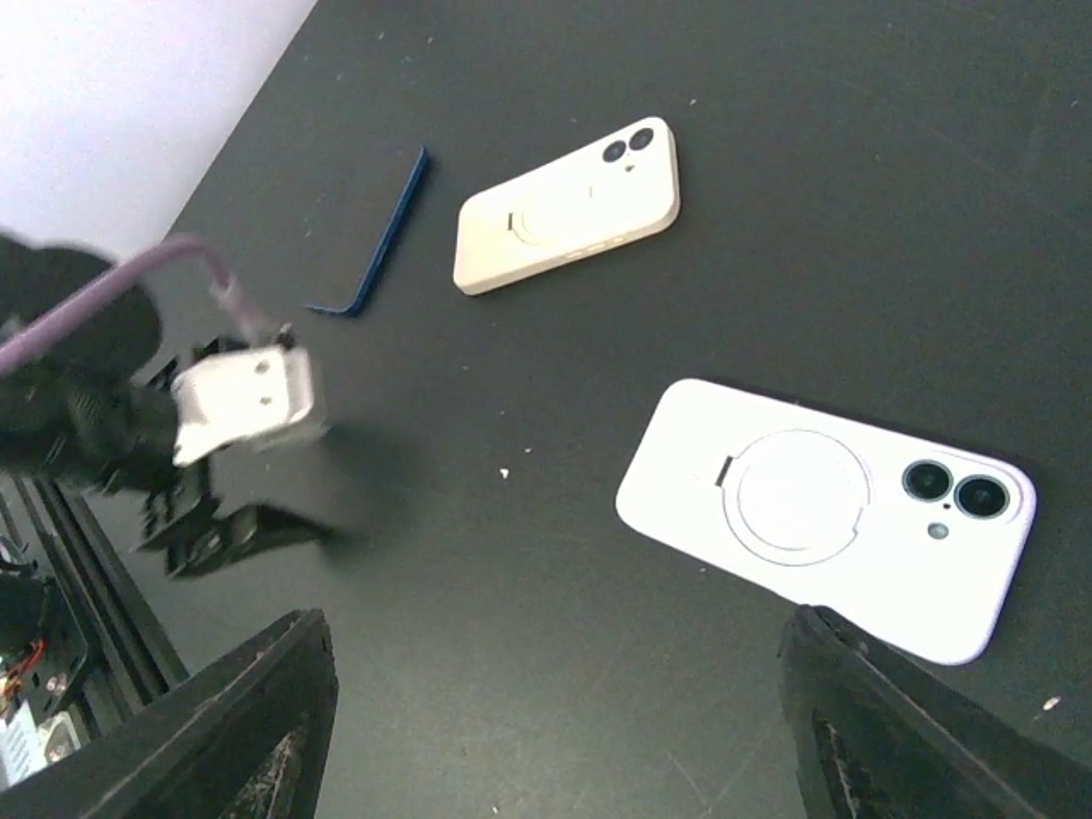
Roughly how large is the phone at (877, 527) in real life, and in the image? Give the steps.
True span ≈ 15.1 cm
Edge pixels: (642, 441), (1010, 577)
Span in pixels = √((1010 - 642)² + (577 - 441)²) = 392 px
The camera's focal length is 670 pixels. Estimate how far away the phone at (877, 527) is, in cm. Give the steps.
Distance from the camera = focal length × true span / span in pixels = 670 × 15.1 / 392 = 25.8 cm
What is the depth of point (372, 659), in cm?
36.6
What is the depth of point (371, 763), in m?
0.341
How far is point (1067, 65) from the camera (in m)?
0.285
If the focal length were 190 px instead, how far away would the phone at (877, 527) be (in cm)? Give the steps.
Distance from the camera = focal length × true span / span in pixels = 190 × 15.1 / 392 = 7.3 cm
